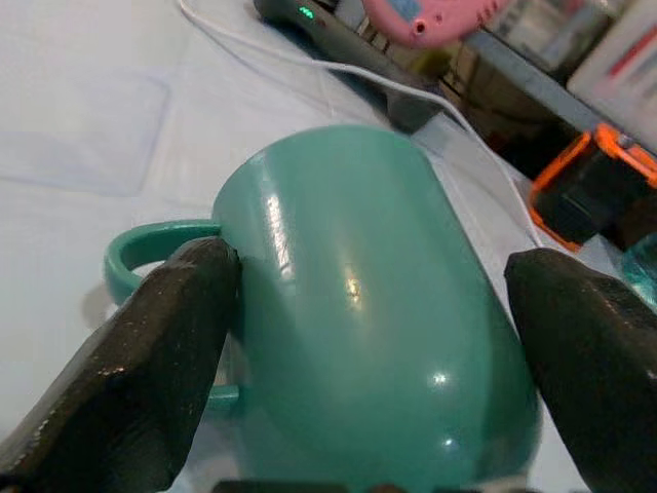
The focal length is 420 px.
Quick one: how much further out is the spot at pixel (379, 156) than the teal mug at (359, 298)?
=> 0.025 m
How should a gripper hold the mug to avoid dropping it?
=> Firmly but gently, on both sides.
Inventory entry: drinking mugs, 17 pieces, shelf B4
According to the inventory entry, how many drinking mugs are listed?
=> 17 pieces
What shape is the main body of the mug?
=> It is roughly a cylinder.
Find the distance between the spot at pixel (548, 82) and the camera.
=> 0.406 m
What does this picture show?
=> A green mug lies on its side on a white surface between two dark gripper fingers, with a white cable and various other items behind it.
